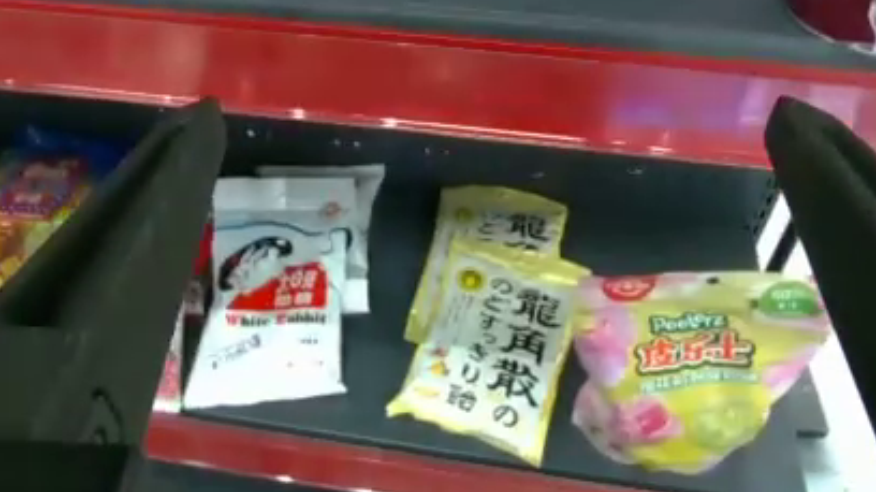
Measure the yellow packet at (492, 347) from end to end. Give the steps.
True size ≈ 17.8 cm
Opposite edges: (464, 432), (525, 252)
Size in pixels = sqrt((525 - 464)^2 + (432 - 252)^2) = 190 px
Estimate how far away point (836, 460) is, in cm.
111.4
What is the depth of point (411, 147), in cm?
76.0
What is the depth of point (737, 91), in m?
0.265
